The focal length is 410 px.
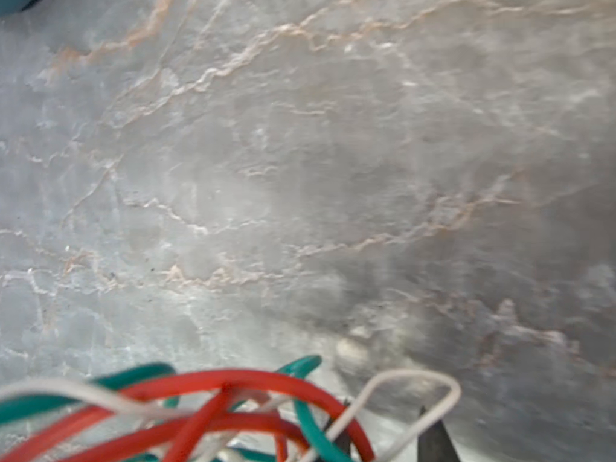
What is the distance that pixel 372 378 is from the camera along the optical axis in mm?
129

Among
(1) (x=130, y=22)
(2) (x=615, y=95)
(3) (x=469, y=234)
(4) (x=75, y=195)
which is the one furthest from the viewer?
(4) (x=75, y=195)

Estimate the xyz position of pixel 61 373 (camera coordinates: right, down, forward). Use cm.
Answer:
(-11.4, 6.3, 22.5)

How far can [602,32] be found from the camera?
8.4cm

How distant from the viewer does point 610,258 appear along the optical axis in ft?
0.289

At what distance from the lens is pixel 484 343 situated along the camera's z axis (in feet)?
0.354

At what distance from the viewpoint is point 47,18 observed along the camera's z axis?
0.206 meters

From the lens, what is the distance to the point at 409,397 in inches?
4.82

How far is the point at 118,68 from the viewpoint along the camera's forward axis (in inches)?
7.16

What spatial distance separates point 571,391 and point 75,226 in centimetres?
20.8

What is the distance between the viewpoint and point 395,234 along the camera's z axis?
119 millimetres

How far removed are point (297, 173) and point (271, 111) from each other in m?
0.022

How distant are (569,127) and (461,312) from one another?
5.4 cm

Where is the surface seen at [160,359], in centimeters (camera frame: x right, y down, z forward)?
(-5.7, 4.8, 18.4)

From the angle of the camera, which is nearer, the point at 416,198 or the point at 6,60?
the point at 416,198

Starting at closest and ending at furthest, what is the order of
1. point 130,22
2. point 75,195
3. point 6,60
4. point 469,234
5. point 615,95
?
point 615,95, point 469,234, point 130,22, point 75,195, point 6,60

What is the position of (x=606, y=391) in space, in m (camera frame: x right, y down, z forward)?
(0.074, 0.038, 0.092)

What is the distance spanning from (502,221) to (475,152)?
0.75 inches

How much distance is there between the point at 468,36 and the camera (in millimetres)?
101

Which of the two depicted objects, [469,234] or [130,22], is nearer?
[469,234]

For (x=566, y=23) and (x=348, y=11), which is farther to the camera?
(x=348, y=11)

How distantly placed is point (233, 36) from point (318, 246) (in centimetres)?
7.6

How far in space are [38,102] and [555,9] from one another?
0.224 metres
